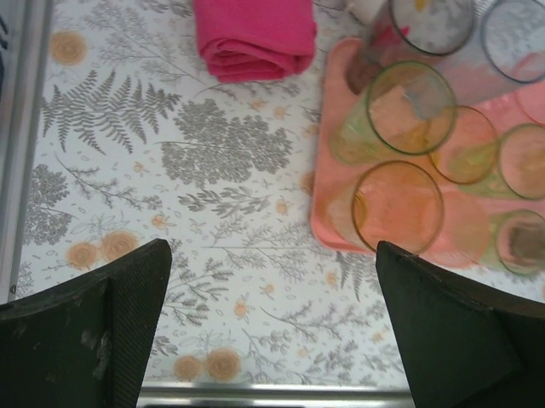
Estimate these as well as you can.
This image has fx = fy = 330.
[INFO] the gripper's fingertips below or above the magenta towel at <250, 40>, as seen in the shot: below
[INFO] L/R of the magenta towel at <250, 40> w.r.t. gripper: left
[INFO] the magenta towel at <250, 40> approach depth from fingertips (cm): 25.8
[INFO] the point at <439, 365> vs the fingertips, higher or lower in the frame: lower
